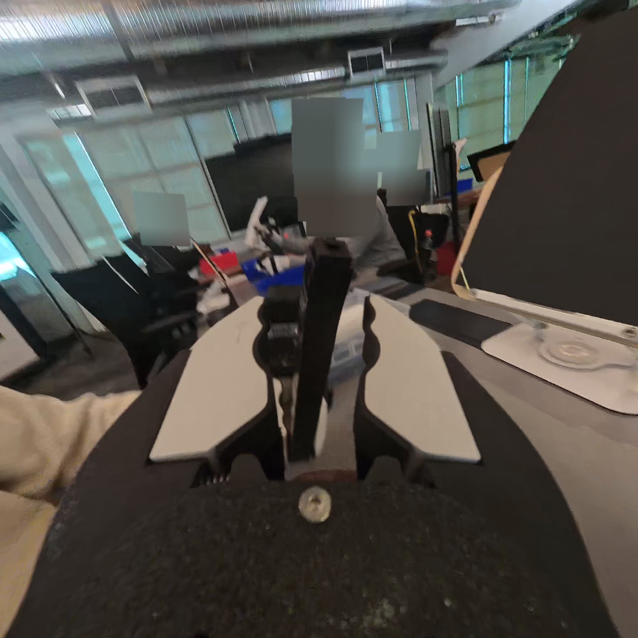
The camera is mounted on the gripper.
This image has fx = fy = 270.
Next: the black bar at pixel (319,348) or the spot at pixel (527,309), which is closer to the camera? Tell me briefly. The black bar at pixel (319,348) is nearer.
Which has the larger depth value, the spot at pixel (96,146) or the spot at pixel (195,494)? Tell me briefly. The spot at pixel (96,146) is the farther one.
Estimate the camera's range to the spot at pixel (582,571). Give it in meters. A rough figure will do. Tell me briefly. Its depth is about 0.04 m.
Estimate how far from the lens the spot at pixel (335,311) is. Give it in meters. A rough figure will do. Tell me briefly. I'd say 0.12 m.
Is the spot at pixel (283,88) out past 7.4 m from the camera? Nope.
